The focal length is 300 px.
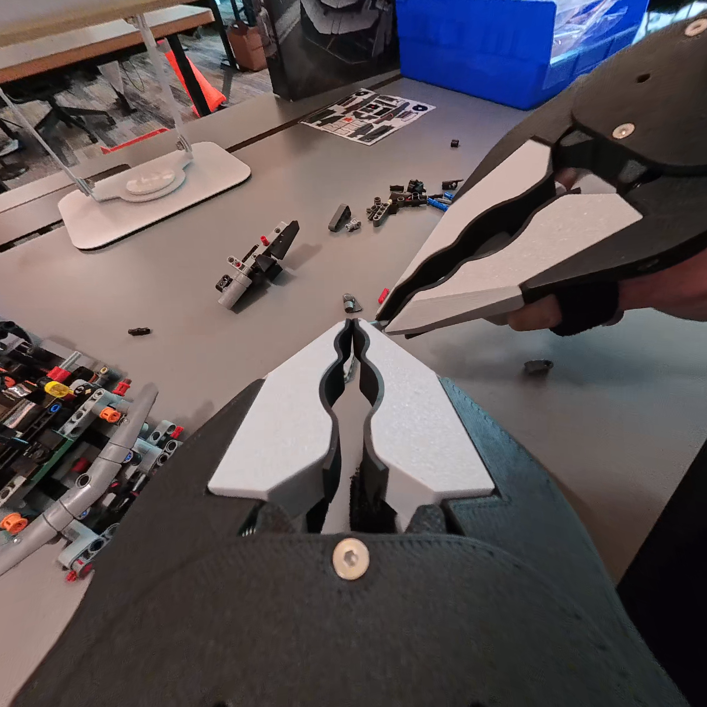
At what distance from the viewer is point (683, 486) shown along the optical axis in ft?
0.521

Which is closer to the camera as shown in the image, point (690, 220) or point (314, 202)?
point (690, 220)

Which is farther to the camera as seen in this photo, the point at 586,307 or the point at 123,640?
the point at 586,307

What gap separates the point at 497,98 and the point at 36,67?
154.8 centimetres

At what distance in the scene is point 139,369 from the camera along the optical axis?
9.24 inches

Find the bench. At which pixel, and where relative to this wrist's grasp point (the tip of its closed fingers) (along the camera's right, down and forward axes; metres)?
[573, 421], offset (0.135, 0.057, 0.030)

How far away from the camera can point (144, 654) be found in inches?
1.57

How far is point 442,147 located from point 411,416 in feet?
1.407

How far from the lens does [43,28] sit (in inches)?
9.71

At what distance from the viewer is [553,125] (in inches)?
4.95

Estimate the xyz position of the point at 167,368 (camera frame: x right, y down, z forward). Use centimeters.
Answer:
(-14.6, 1.2, 23.2)

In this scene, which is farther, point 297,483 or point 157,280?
point 157,280

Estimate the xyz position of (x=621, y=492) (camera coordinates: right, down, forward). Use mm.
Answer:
(144, 74, 159)

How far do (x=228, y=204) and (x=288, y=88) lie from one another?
32.2 cm

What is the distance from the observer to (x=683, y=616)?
0.130m

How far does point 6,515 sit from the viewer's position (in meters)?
0.155

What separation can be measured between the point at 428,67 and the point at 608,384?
579 mm

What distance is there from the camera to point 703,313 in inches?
5.31
